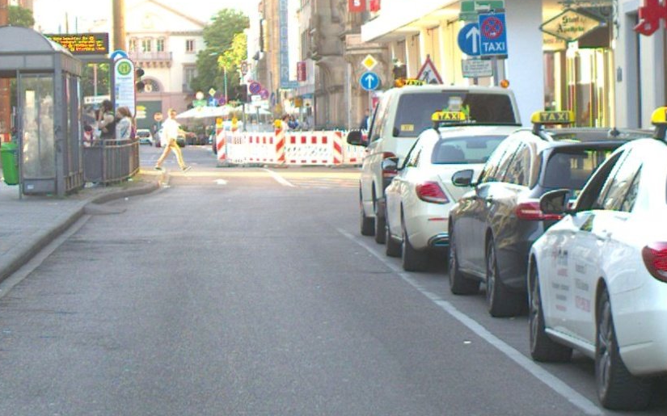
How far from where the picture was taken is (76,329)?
67.6 ft

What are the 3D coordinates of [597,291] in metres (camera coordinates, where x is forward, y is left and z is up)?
(15.72, -1.49, -0.47)

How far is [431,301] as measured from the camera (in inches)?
941

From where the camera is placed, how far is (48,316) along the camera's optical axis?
22.2 m

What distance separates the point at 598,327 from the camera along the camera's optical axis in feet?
51.4

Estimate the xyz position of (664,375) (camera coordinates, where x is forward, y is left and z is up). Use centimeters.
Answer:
(1402, -166, -84)

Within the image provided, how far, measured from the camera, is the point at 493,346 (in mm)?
19138

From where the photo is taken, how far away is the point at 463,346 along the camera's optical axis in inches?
748

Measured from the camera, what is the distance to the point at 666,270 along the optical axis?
1409 centimetres

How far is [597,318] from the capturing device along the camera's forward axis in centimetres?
1572

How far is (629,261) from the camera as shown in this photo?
14.7m
